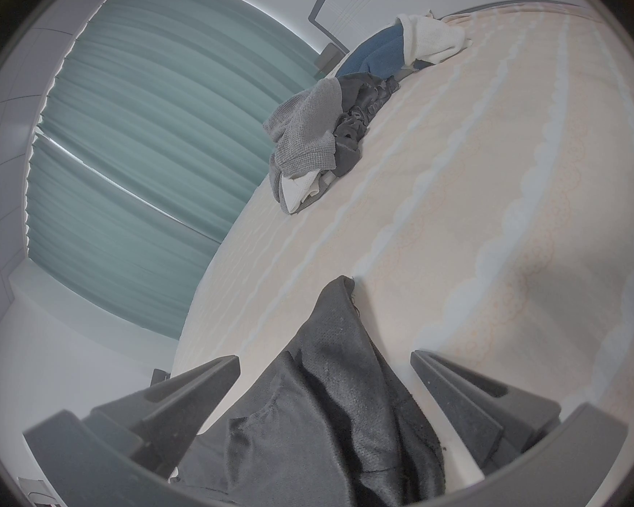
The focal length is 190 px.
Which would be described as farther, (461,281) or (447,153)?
(447,153)

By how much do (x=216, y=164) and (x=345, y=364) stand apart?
62.20 inches

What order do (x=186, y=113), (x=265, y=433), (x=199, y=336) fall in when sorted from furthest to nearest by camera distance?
(x=186, y=113) → (x=199, y=336) → (x=265, y=433)

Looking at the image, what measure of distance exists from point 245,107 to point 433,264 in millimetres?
1573

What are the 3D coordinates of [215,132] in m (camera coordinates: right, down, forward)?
(-0.738, -0.882, 1.137)

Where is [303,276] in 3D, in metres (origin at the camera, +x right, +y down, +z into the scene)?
(-0.014, 0.025, 0.204)

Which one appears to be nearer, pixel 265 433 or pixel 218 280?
pixel 265 433

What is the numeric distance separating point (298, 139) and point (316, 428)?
28.6 cm

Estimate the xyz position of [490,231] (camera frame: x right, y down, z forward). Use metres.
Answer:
(0.096, -0.014, 0.081)

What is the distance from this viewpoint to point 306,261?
214 mm

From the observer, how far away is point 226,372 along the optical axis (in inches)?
2.97

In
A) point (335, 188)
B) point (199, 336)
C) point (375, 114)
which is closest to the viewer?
point (335, 188)

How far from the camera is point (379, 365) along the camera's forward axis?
0.294ft

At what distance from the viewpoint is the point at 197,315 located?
0.742 meters

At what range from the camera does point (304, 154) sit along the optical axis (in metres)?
0.225

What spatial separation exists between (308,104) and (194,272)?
1884mm

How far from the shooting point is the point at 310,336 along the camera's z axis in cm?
12.9

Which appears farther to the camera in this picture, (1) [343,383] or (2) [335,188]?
(2) [335,188]

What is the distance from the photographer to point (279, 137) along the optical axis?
292mm

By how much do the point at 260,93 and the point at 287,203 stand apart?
4.509 ft

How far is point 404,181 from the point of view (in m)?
0.153

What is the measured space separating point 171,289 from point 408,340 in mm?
2239

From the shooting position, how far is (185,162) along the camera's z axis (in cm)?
117.4
